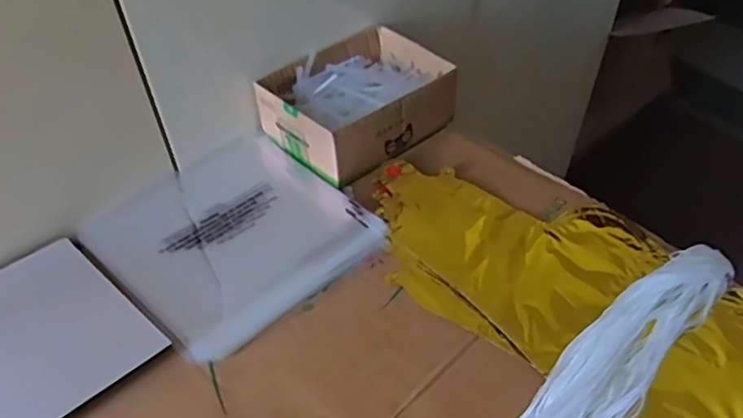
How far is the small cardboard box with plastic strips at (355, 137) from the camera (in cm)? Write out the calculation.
Edge pixels: (280, 146), (438, 55)
Real size ~ 20.3 cm
Apparent size = sqrt((438 - 280)**2 + (146 - 55)**2) = 182 px
Focal length ~ 600 px
Depth = focal length * real size / apparent size = 600 * 20.3 / 182 = 66.9 cm
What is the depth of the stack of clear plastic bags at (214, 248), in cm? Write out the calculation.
Edge pixels: (78, 238), (385, 228)
Real size ~ 29.4 cm
Apparent size = sqrt((385 - 78)**2 + (238 - 228)**2) = 307 px
Depth = focal length * real size / apparent size = 600 * 29.4 / 307 = 57.5 cm
